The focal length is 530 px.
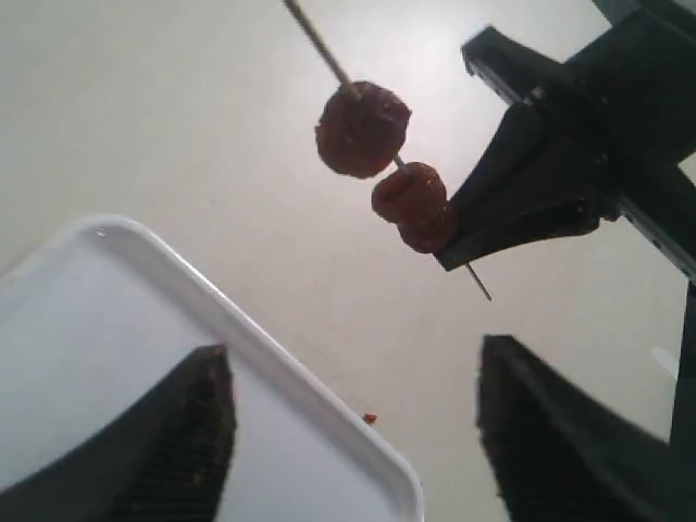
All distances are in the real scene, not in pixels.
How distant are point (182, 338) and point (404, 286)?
0.162 metres

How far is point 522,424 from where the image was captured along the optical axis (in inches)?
3.70

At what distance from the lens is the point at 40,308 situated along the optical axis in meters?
0.260

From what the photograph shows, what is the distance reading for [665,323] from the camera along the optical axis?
1.776ft

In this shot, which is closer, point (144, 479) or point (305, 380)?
point (144, 479)

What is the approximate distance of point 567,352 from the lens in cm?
44.9

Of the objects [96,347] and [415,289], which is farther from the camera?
[415,289]

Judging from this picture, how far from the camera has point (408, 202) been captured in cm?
17.3

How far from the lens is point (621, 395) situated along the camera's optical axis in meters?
0.468

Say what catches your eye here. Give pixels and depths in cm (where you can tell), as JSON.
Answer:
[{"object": "dates", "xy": [362, 129], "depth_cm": 15.4}, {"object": "skewer", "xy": [315, 42]}, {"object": "tray", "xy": [121, 347], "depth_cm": 27.3}]

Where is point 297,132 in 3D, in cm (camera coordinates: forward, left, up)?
(38.1, 3.5, 7.5)

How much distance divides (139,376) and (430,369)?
191mm

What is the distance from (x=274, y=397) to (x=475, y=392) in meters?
0.156

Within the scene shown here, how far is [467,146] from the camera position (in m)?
0.477

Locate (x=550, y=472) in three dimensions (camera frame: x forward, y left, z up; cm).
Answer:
(8.3, -3.1, -3.6)

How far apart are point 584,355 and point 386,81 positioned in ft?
0.941

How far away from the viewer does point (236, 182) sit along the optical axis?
0.342m

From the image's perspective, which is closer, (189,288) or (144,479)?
(144,479)
